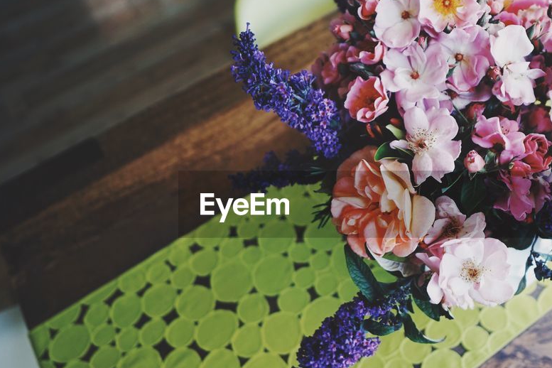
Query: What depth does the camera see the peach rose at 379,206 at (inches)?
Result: 18.6 in
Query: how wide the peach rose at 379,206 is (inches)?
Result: 3.3 in
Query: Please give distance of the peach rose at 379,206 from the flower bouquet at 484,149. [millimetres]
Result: 92 mm
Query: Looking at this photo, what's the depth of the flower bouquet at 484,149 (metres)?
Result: 0.486 m
